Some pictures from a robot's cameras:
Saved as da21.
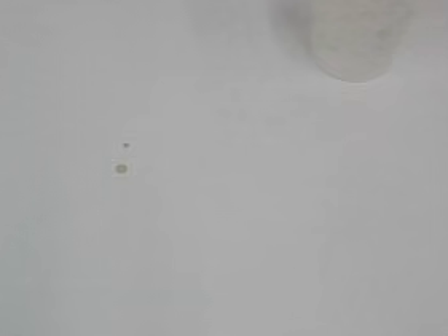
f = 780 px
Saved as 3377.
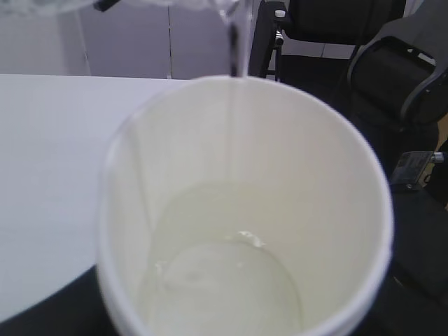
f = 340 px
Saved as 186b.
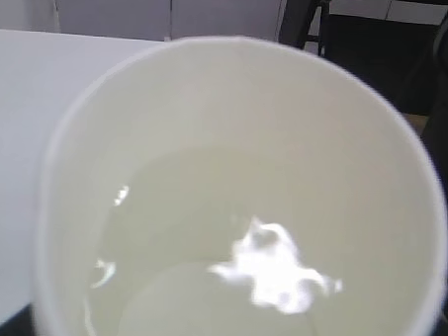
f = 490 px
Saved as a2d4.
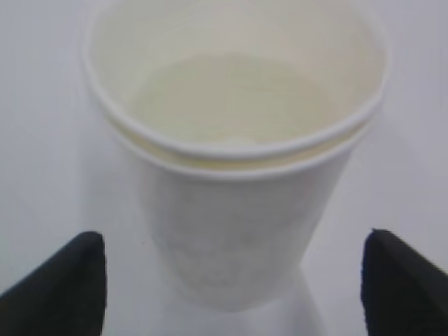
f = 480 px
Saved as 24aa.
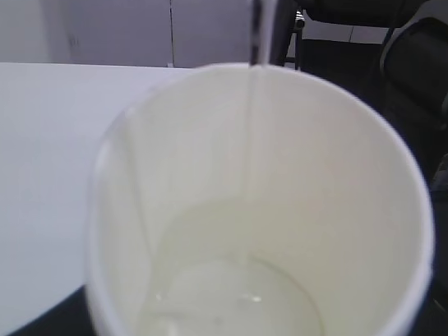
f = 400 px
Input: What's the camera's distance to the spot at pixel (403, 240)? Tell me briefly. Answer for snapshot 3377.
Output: I'd say 39.2 cm.
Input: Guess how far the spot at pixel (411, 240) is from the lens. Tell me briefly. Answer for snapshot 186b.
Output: About 9.2 cm.
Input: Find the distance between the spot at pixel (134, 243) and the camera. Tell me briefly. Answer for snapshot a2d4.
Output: Roughly 18.2 cm from the viewpoint.
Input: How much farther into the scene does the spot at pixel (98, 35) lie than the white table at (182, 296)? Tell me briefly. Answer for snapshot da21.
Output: Close to 11.8 cm.
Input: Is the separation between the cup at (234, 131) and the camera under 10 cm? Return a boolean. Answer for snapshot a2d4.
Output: False
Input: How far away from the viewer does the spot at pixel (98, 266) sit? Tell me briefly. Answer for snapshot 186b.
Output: It's roughly 10.4 cm from the lens.
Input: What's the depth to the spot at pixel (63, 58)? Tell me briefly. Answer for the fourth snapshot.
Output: Around 26.0 cm.
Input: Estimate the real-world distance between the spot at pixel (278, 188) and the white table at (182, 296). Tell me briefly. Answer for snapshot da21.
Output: About 8.9 cm.
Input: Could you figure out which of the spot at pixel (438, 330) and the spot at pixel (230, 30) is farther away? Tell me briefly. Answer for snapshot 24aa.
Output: The spot at pixel (230, 30) is the farther one.
